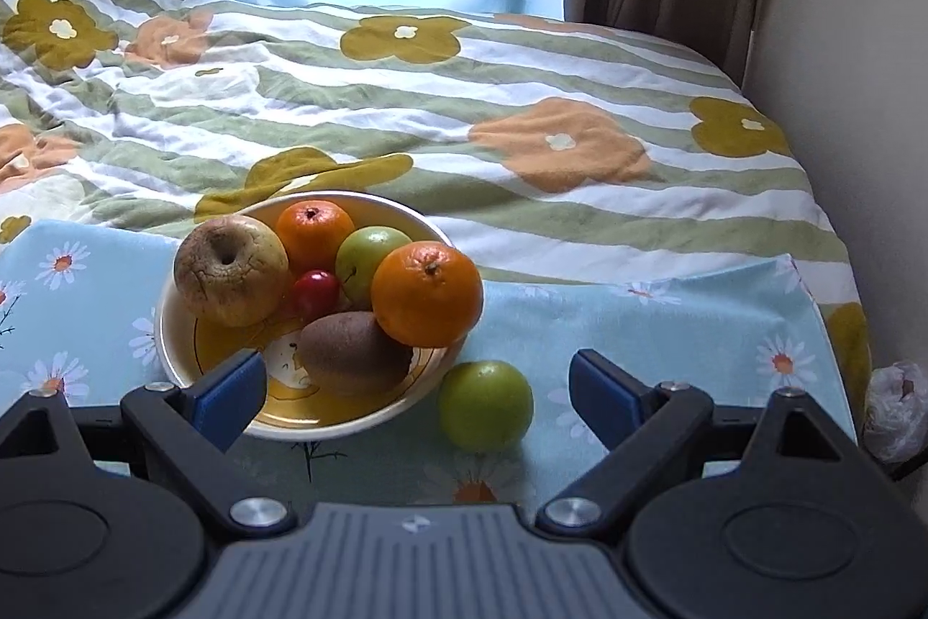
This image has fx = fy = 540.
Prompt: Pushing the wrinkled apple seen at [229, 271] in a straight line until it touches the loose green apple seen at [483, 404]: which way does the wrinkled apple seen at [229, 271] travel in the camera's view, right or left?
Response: Right.

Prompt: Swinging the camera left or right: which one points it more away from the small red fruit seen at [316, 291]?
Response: Right.

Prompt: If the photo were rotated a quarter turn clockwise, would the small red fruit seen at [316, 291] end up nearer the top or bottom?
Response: Top.

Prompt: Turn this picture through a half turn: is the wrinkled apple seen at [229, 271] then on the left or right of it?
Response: Right.

